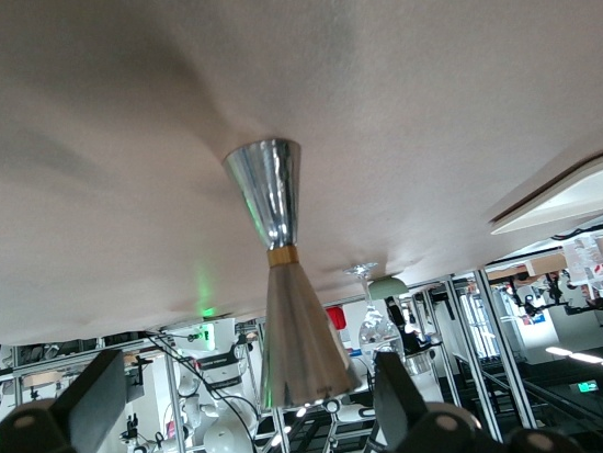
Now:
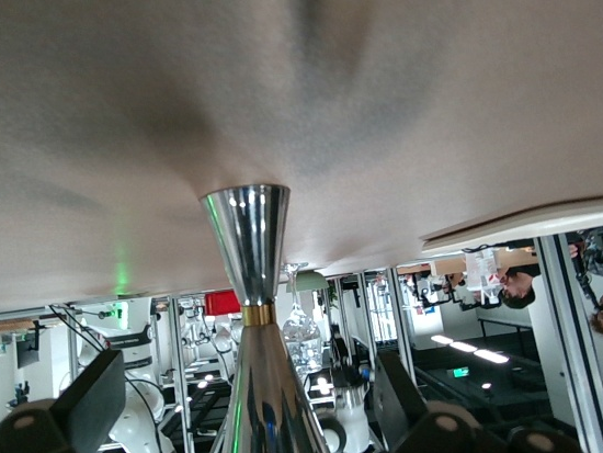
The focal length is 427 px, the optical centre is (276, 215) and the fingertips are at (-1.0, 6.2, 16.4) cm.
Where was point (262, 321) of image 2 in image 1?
[285, 261]
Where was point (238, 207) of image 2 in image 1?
[253, 161]
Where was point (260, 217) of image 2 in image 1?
[274, 168]
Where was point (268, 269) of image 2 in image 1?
[286, 216]
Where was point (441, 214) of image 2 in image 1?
[500, 170]
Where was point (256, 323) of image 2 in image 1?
[279, 262]
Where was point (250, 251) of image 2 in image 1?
[268, 200]
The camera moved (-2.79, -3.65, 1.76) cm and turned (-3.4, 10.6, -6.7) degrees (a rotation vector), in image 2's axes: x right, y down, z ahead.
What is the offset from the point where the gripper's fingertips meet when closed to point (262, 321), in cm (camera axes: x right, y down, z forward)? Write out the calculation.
In image 1: (285, 261)
Lens distortion: small
Without the rotation = (285, 261) rotated by (3.4, -10.6, 6.7) degrees = (202, 232)
Parallax in y = 232 − 321 = -89 px
Pixels from centre = 232 − 215 = 17 px
Depth = (focal length × move down − pixels from centre × move ahead) / parallax = (427 × (-3.65) − 17 × 1.76) / (-89) = (-1558.55 − 29.92) / (-89) = -1588.47 / (-89) = 17.8 cm
Right of the camera = (x − centre x) × depth / focal length = (262 − 276) × 17.8 / 427 = -0.6 cm
Down from the camera = (y − centre y) × depth / focal length = (321 − 215) × 17.8 / 427 = 4.4 cm
From the fingertips = (right, down, depth) − fingertips = (-0.6, 4.4, 17.8) − (-1.0, 6.2, 16.4) = (0.4, -1.8, 1.4) cm
Would closing now pinch that exact spot? no
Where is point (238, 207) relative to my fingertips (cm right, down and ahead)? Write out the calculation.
In image 1: (253, 161)
Lens distortion: small
Without the rotation = (253, 161) rotated by (3.4, -10.6, 6.7) degrees = (180, 126)
Parallax in y = 126 − 207 = -81 px
Pixels from centre = 126 − 215 = -89 px
Depth = (focal length × move down − pixels from centre × move ahead) / parallax = (427 × (-3.65) − (-89) × 1.76) / (-81) = (-1558.55 − (-156.64)) / (-81) = -1401.91 / (-81) = 17.3 cm
Right of the camera = (x − centre x) × depth / focal length = (238 − 276) × 17.3 / 427 = -1.5 cm
Down from the camera = (y − centre y) × depth / focal length = (207 − 215) × 17.3 / 427 = -0.3 cm
From the fingertips = (right, down, depth) − fingertips = (-1.5, -0.3, 17.3) − (-1.0, 6.2, 16.4) = (-0.5, -6.5, 0.9) cm
Would closing now pinch that exact spot? no
